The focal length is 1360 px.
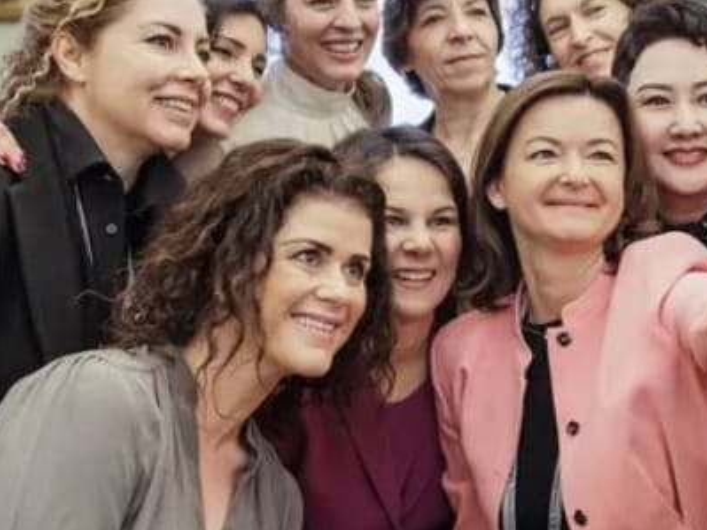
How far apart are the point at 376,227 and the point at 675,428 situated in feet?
1.91

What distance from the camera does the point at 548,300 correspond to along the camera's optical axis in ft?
7.83

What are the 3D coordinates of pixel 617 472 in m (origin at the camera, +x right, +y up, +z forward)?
(0.42, -0.33, 2.13)

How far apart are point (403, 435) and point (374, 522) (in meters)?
0.17

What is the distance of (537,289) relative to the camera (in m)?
2.41

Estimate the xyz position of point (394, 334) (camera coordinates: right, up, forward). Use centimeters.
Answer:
(7, -12, 238)

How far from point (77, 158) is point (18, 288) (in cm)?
25

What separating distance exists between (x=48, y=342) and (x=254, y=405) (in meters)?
0.37

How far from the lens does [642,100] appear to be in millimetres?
2570

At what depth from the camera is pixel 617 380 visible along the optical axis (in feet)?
7.09

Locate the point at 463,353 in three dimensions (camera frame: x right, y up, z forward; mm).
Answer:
(196, -158, 2418)

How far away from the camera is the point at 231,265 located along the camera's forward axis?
211cm

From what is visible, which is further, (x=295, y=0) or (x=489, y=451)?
(x=295, y=0)

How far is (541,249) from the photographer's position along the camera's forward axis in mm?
2378

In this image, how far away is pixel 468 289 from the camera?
8.17 ft

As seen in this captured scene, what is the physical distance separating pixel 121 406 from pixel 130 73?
0.71 m

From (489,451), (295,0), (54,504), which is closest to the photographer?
(54,504)

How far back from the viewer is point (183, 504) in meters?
2.00

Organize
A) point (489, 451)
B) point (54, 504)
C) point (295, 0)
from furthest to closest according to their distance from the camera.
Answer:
point (295, 0)
point (489, 451)
point (54, 504)

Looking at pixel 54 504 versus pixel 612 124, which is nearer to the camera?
pixel 54 504

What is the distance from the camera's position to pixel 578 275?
2.37m

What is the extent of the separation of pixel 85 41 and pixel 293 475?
2.83 ft

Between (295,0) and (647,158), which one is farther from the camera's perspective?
(295,0)
